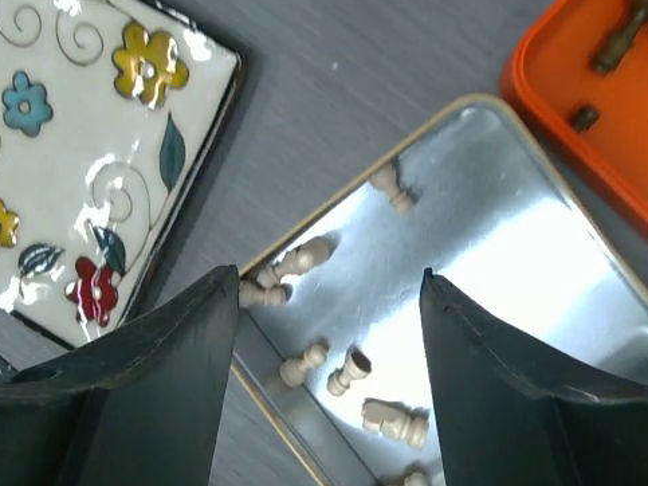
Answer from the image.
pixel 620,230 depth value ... 0.272 metres
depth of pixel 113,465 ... 0.070 metres
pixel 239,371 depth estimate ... 0.270 metres
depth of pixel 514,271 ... 0.284 metres
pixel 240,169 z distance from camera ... 0.310 metres
